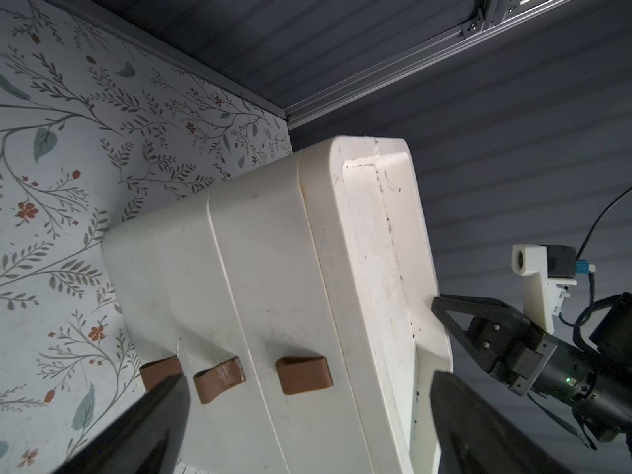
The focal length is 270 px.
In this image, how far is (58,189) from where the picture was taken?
0.758 ft

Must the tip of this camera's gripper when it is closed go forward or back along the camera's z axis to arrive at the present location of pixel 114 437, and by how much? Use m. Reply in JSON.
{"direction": "back", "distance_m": 0.031}

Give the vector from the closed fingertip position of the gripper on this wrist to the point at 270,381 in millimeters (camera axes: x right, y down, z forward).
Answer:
(-30, 48, 97)

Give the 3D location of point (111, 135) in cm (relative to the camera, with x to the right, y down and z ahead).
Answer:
(-22.3, -10.4, 28.0)

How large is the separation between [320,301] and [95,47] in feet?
1.165

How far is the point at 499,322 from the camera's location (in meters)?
0.292

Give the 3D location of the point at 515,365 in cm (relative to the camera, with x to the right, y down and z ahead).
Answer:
(20.2, 12.3, 27.8)

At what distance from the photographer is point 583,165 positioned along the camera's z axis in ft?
1.602

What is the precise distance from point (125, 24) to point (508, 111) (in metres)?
0.645

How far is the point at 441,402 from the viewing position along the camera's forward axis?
9.5 cm

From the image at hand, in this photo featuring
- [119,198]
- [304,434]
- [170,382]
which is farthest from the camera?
[119,198]

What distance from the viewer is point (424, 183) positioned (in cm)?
60.4

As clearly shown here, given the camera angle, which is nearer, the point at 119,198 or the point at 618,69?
the point at 119,198

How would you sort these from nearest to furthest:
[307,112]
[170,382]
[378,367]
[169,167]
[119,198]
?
1. [170,382]
2. [378,367]
3. [119,198]
4. [169,167]
5. [307,112]

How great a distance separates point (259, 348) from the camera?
189 millimetres

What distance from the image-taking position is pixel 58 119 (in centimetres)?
23.9

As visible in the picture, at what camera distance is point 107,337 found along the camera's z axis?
0.246 m

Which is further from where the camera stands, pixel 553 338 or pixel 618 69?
pixel 618 69

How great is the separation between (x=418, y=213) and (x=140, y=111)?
0.361m

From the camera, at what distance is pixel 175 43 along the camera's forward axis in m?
0.399

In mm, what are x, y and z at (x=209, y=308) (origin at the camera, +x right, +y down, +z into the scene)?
(-82, 51, 200)

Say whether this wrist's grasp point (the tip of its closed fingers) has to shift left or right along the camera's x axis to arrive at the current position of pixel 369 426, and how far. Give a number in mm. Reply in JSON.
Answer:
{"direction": "right", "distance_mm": 37}

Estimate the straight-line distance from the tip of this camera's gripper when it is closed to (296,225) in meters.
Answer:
0.083

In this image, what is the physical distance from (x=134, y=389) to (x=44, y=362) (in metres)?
0.082

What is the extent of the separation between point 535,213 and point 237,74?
0.624 meters

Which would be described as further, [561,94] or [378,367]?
[561,94]
